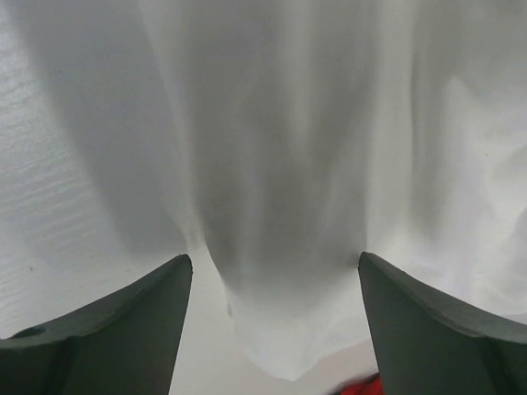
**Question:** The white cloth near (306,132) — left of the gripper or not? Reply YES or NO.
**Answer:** NO

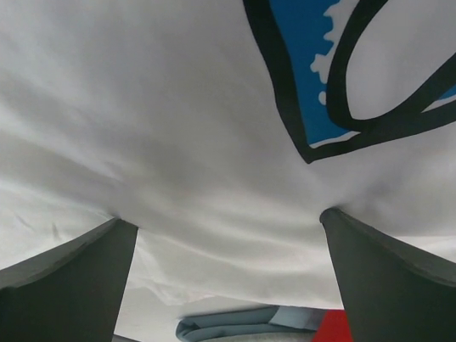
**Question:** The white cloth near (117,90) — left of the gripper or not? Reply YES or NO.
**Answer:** YES

